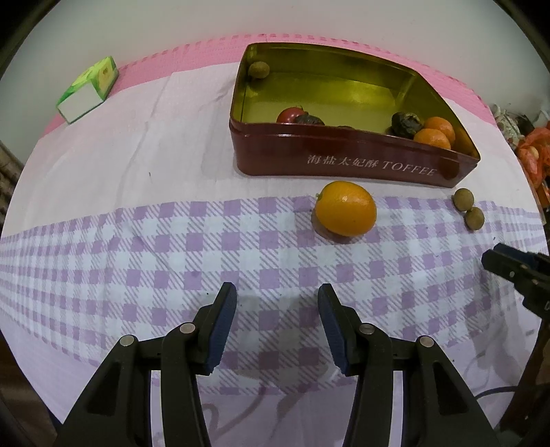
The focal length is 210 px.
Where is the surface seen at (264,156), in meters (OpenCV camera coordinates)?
(-0.008, -0.053, 0.140)

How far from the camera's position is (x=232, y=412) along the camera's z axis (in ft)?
0.329

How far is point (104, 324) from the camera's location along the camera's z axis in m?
0.114

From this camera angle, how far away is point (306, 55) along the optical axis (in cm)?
19.4

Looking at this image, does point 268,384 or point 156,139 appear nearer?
point 268,384

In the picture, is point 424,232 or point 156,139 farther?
point 156,139

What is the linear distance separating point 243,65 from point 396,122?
0.561 feet

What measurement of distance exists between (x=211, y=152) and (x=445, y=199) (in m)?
0.230

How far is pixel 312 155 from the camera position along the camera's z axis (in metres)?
0.140

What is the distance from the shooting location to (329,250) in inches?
5.58

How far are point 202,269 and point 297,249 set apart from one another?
0.066 m

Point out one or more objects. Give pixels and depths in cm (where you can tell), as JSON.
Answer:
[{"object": "tin", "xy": [344, 165], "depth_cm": 14.9}, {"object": "loose orange", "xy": [345, 209], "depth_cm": 12.2}, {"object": "red fruit", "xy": [290, 115], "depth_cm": 15.5}, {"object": "checked cloth", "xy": [172, 261], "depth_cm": 13.5}, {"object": "green box", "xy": [90, 88]}]

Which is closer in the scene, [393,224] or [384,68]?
[393,224]

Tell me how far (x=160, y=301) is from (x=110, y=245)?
69 millimetres

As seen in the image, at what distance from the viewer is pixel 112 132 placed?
0.187 metres

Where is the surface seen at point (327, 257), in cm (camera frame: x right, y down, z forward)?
(3.5, 1.6, 14.0)

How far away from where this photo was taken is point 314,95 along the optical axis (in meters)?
0.207

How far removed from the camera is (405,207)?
0.156m
